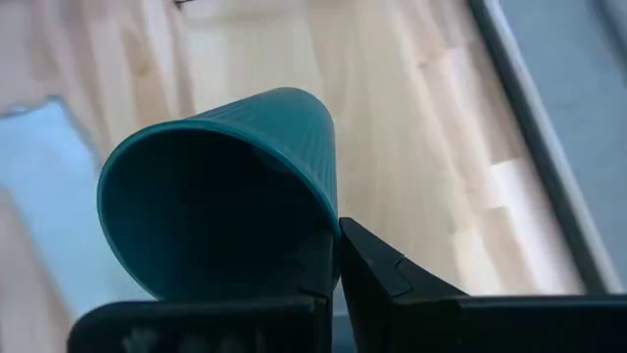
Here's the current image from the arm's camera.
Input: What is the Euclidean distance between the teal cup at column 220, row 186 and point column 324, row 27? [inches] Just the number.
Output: 7.9
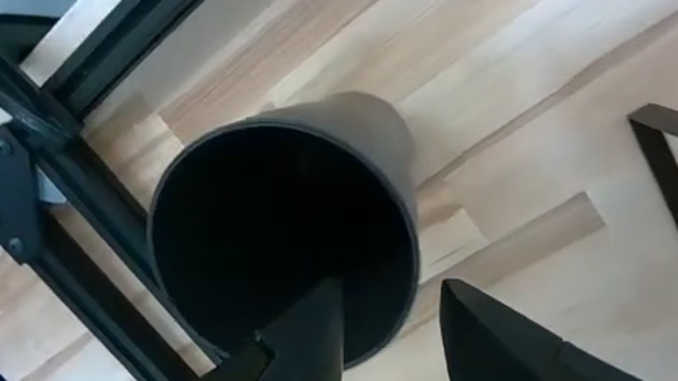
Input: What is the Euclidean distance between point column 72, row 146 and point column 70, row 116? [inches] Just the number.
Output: 0.9
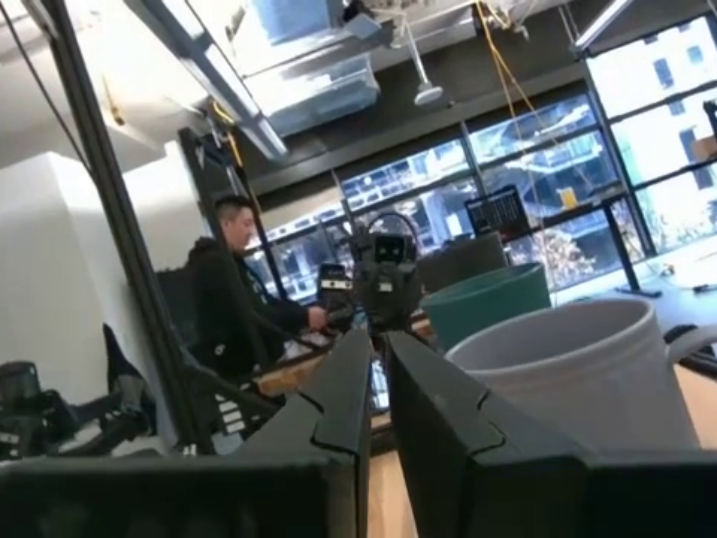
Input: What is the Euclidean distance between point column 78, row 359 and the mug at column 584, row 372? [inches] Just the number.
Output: 170.9
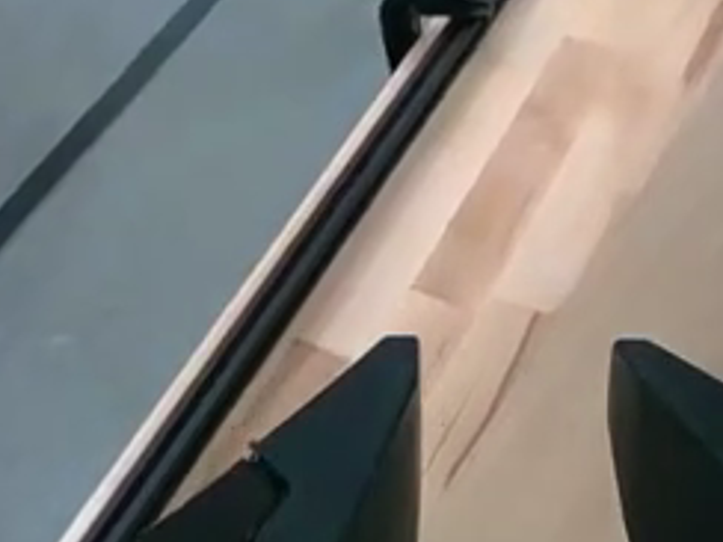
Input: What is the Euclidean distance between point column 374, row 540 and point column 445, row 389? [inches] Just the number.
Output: 17.6
